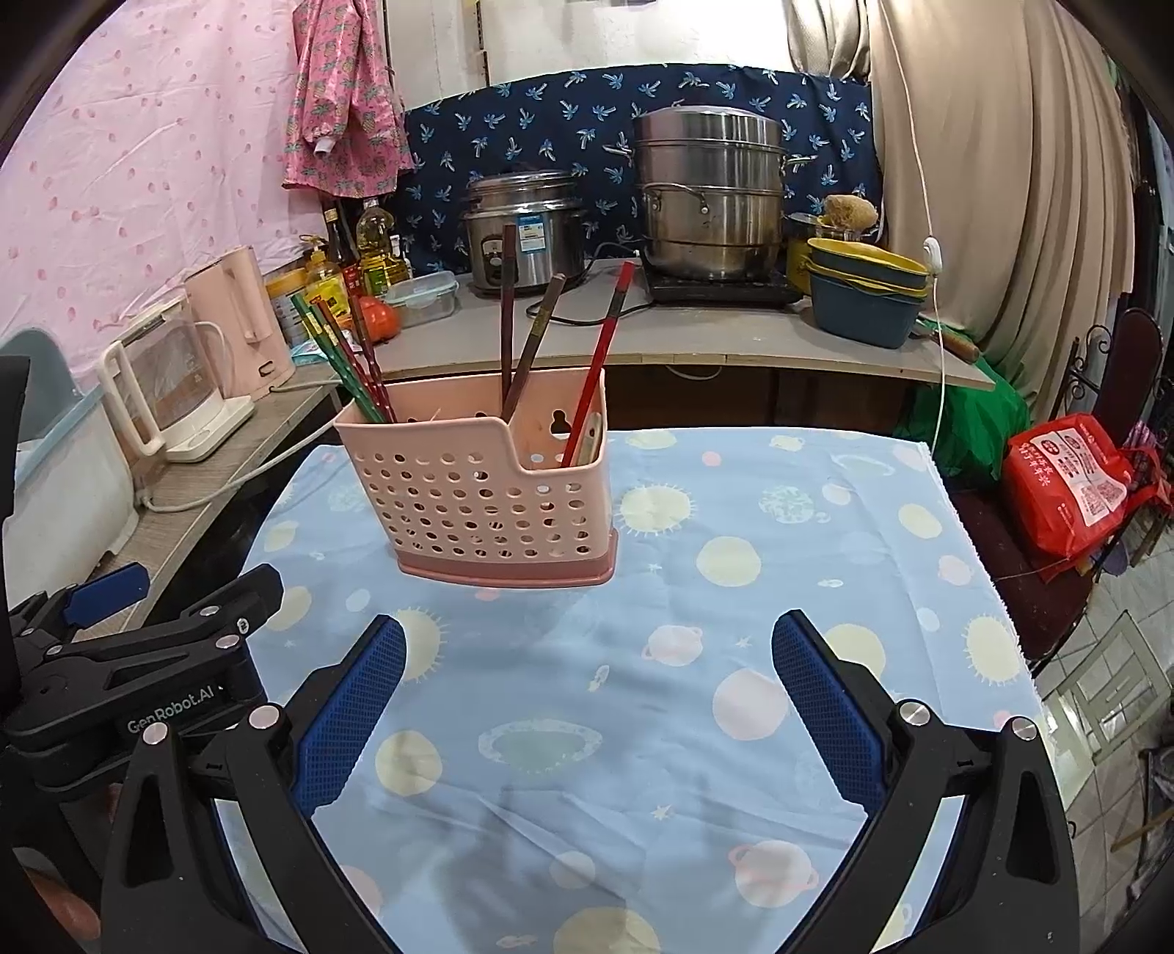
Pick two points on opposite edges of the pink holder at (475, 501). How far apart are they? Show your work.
Actual size ≈ 16.0 cm
Edge pixels: (467, 376), (484, 585)
Size in the image = √((484 - 467)² + (585 - 376)²) = 210 px
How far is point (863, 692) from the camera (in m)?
0.068
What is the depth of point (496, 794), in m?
0.219
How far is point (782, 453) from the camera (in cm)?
44.0
